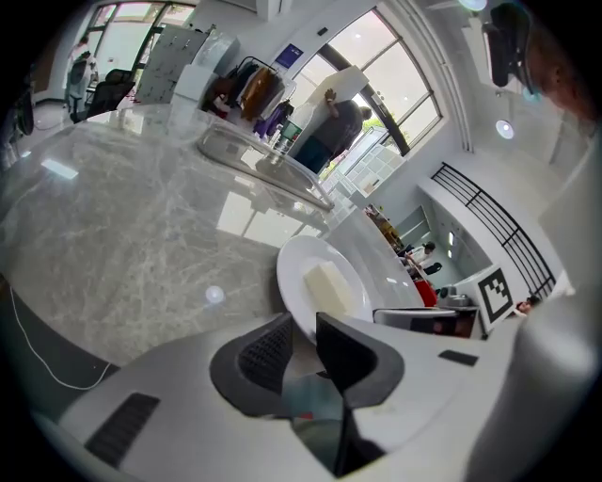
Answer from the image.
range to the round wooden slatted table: no round wooden slatted table in this image
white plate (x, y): x=299, y=273
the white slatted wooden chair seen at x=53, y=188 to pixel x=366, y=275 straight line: can't see any white slatted wooden chair
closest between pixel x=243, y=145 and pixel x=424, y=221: pixel x=243, y=145
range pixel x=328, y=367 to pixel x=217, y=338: 3.0 in
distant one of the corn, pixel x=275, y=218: no corn in this image
